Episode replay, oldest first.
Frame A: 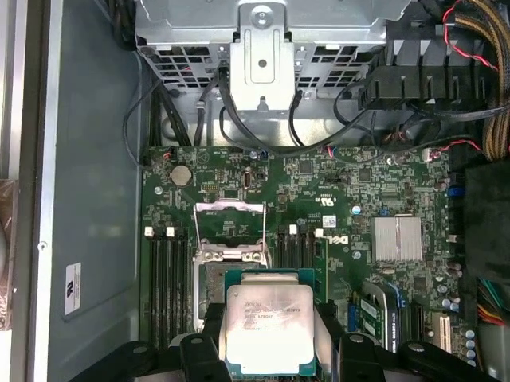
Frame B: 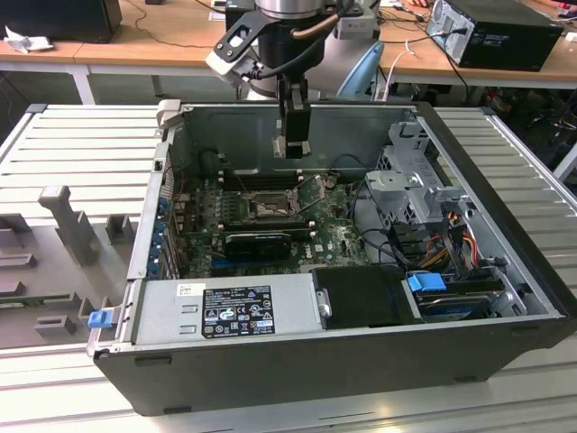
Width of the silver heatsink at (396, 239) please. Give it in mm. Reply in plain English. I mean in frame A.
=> I'd put it at 47mm.
